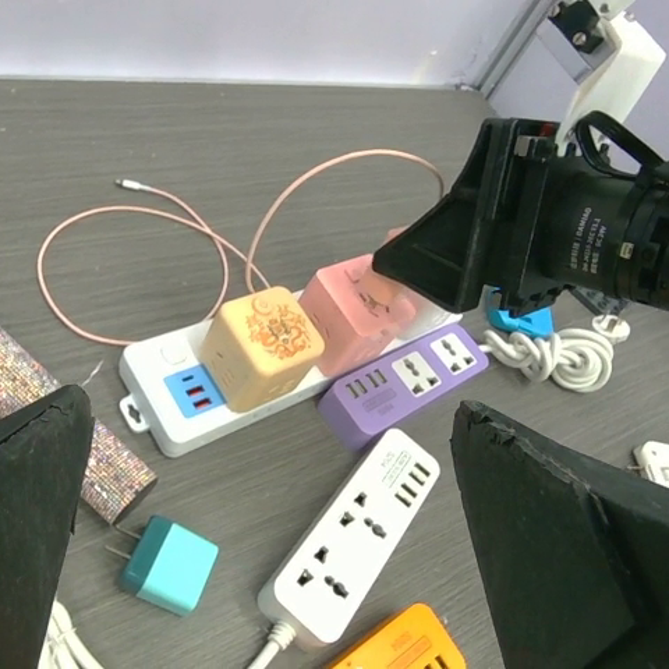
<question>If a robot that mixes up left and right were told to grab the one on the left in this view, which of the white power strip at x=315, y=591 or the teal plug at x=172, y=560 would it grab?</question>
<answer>the white power strip</answer>
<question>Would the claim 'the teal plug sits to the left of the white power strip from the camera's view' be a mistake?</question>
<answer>no</answer>
